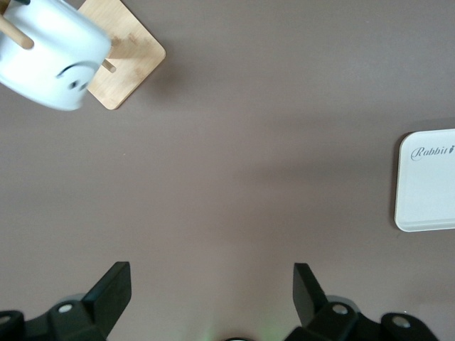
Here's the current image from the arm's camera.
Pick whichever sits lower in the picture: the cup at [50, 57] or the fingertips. the fingertips
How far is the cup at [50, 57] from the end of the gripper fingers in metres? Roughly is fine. 0.25
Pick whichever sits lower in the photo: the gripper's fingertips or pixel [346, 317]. pixel [346, 317]
